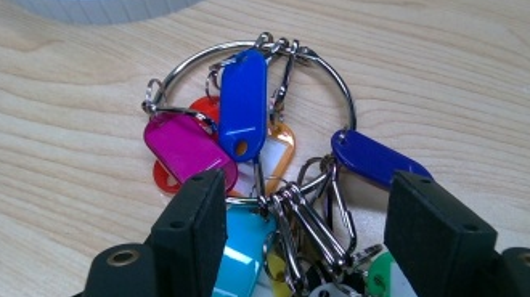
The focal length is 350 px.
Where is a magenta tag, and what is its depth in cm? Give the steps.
Location: (188, 151)
Edges: (171, 173), (208, 137)
Span in pixels = √((208 - 171)² + (173 - 137)²) = 52 px
Real span ≈ 2.0 cm
Depth = focal length × real span / span in pixels = 350 × 2.0 / 52 = 13.5 cm
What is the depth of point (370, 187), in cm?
14.2
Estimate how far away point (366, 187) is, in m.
0.14
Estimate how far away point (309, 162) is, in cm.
14.4
